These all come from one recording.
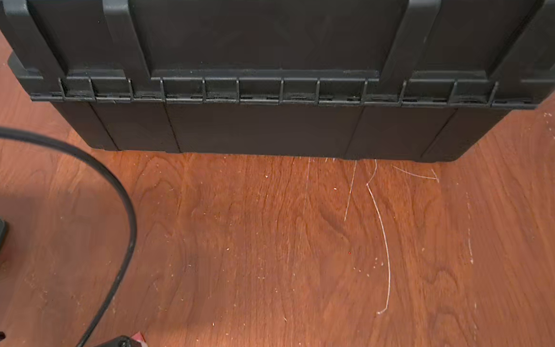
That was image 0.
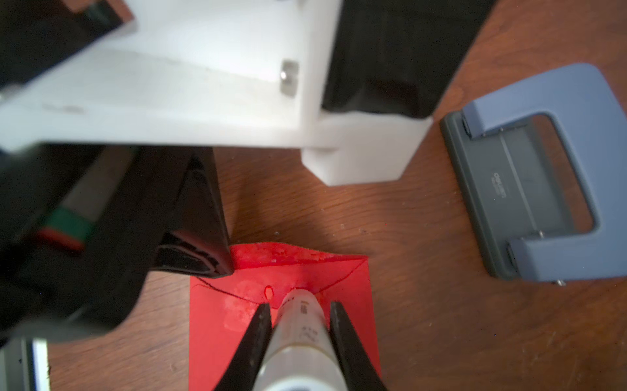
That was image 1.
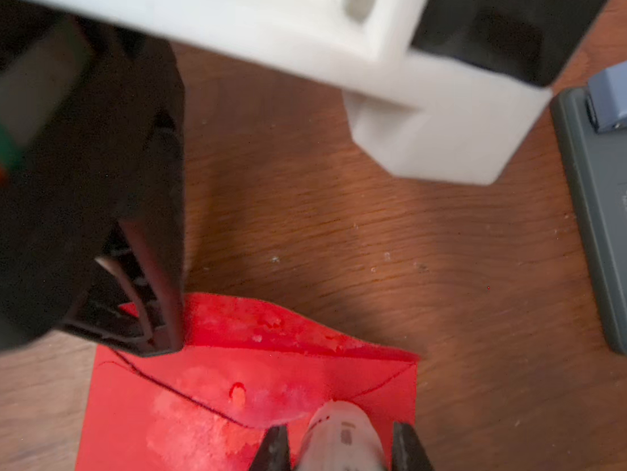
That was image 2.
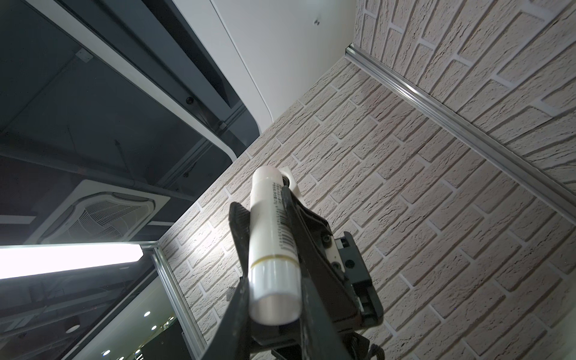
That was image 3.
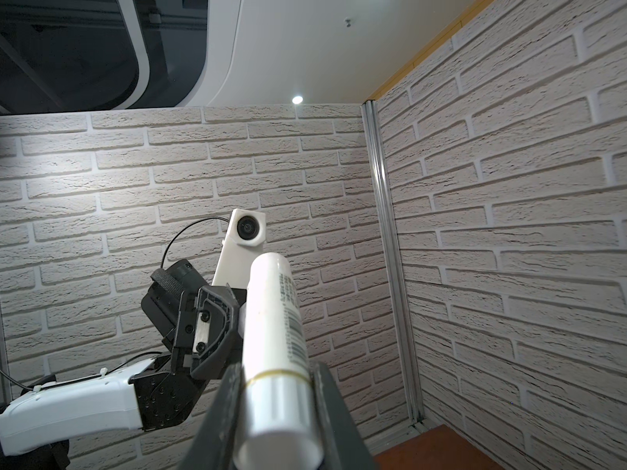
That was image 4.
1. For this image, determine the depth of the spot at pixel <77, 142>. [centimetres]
55.0 cm
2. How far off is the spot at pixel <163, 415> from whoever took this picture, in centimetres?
27.6 cm
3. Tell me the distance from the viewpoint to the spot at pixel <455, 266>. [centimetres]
73.5 cm
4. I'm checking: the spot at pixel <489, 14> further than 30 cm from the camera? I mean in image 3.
yes
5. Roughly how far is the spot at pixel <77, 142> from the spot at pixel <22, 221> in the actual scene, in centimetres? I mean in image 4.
20.5 cm
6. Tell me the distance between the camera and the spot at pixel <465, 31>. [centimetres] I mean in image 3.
45.1 cm
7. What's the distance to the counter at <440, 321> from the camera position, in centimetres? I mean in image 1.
13.6 cm
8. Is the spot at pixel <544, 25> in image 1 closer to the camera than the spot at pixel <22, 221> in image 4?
yes
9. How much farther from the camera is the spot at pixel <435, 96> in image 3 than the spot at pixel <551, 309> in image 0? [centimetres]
34.0 cm
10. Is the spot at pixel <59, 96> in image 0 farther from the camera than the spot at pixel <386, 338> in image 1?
yes
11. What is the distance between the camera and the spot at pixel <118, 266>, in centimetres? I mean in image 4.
58.1 cm
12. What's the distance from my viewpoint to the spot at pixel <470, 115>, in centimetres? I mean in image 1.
14.0 cm
